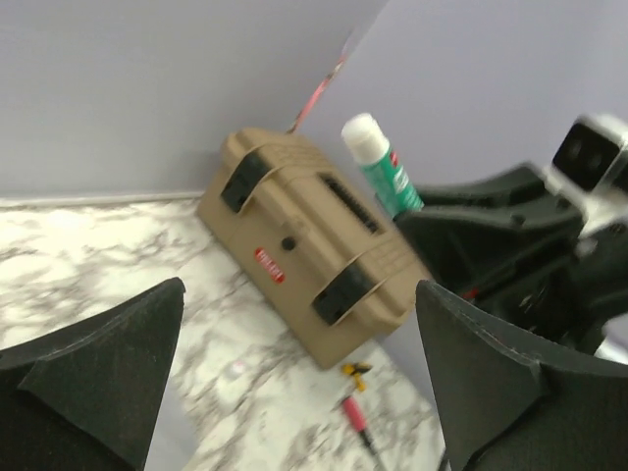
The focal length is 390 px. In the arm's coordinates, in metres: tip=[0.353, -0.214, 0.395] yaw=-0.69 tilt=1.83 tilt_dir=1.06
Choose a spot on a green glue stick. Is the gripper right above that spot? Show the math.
Green glue stick: at (365, 139)
Where the gripper would land: below the picture
Offset right in the picture ≈ 0.003 m
Offset up in the picture ≈ 0.064 m
Picture right, in the arm's axes = (cos(yaw), sin(yaw)) = (cos(-0.69), sin(-0.69)) = (0.771, -0.637)
Picture up, in the arm's axes = (-sin(yaw), cos(yaw)) = (0.637, 0.771)
Move = offset right × picture right + offset up × picture up = 0.003 × (0.771, -0.637) + 0.064 × (0.637, 0.771) = (0.043, 0.047) m
Target = tip + move = (0.353, -0.214) + (0.043, 0.047) = (0.396, -0.167) m
Length of the move = √(0.043² + 0.047²) = 0.064 m
Lined up (within 0.02 m)? 0.064 ≥ 0.02, so no
